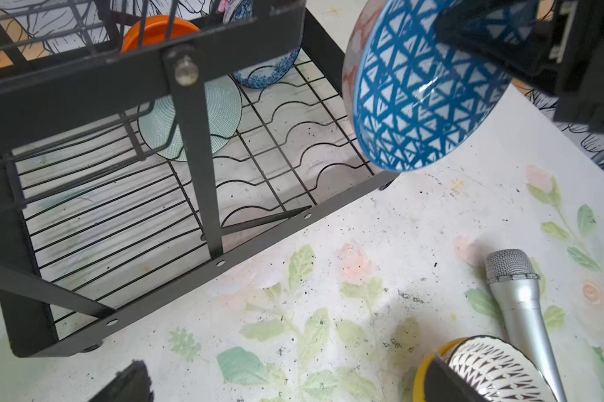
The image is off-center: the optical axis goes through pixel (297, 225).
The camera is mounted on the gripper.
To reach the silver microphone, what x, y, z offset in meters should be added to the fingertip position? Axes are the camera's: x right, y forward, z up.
[0.248, 0.214, -0.013]
